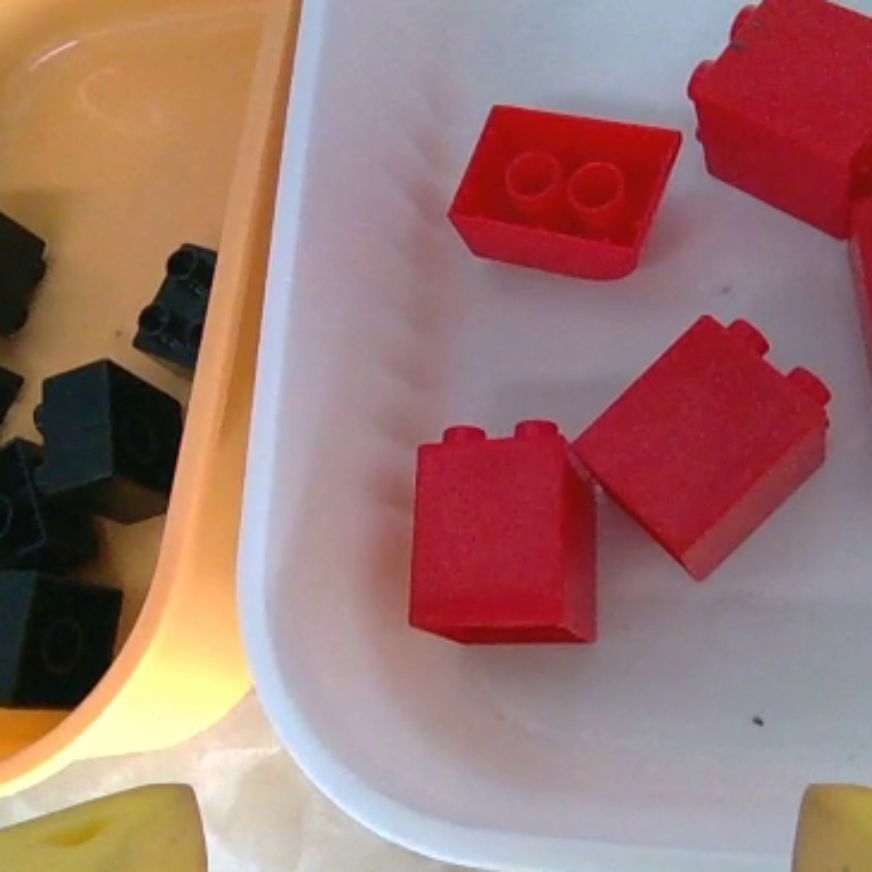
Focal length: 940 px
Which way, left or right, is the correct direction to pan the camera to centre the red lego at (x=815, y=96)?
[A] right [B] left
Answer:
[A]
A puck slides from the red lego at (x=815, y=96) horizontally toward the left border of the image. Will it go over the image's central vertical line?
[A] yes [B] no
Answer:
[A]
